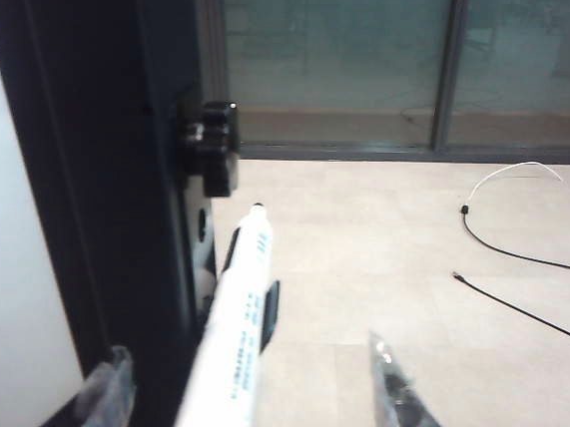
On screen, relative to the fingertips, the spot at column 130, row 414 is lower.
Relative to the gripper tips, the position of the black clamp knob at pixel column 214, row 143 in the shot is higher.
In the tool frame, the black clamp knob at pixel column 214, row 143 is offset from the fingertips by 0.008 m to the left, 0.040 m up and 0.023 m forward.
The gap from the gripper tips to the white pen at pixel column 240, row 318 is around 0.019 m.
